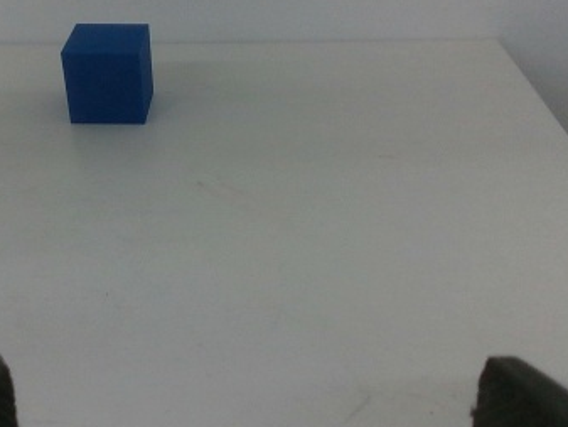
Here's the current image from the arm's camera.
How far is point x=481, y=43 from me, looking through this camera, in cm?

64.8 cm, roughly.

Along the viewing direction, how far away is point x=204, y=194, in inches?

It's 17.4 in away.

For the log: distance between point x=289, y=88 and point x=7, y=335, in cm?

I get 29.9 cm.

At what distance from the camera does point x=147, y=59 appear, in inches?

It's roughly 20.2 in from the lens.

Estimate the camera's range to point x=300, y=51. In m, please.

Somewhere near 0.623 m.

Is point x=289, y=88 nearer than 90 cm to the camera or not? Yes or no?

Yes.

